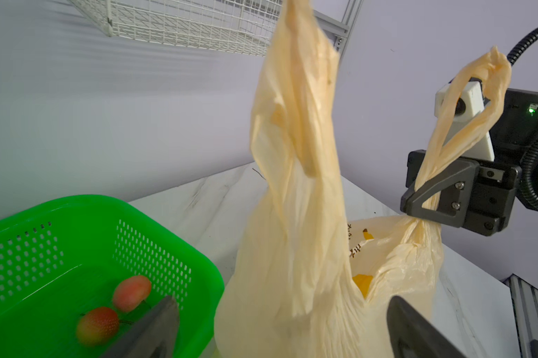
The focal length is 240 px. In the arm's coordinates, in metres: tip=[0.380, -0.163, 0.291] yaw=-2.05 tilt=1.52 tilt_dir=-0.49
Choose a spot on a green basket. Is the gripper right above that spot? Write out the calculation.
Green basket: at (83, 202)
Where the gripper would land: below the image
Offset right in the image ≈ -0.235 m
Offset up in the image ≈ 0.206 m
Image right, in the arm's axes = (cos(yaw), sin(yaw)) = (cos(-2.05), sin(-2.05)) = (-0.461, -0.887)
Image up, in the arm's axes = (-sin(yaw), cos(yaw)) = (0.887, -0.461)
Move = offset right × image right + offset up × image up = -0.235 × (-0.461, -0.887) + 0.206 × (0.887, -0.461) = (0.291, 0.113) m
Target = tip + move = (0.380, -0.163) + (0.291, 0.113) = (0.671, -0.050) m
Distance to move = √(0.291² + 0.113²) = 0.312 m
Lined up (within 0.02 m)? 0.312 ≥ 0.02, so no
